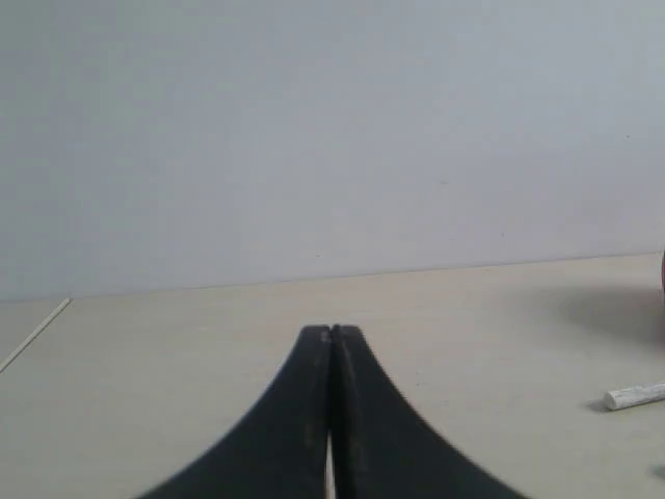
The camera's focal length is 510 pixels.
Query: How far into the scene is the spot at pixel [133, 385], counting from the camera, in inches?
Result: 20.1
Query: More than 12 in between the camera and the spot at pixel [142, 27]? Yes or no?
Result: yes
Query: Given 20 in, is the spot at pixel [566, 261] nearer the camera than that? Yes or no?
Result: no
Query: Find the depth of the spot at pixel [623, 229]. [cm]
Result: 68.1
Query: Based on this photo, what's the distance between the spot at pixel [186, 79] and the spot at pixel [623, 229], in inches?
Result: 23.1
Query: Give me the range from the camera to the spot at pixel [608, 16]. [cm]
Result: 58.2
